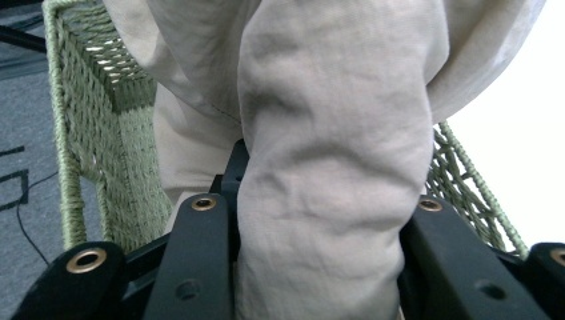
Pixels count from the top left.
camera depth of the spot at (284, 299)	6.6 cm
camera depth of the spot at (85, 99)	25.1 cm
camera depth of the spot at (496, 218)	18.8 cm
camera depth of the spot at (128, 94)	33.6 cm
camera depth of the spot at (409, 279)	7.1 cm
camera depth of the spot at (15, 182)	90.2 cm
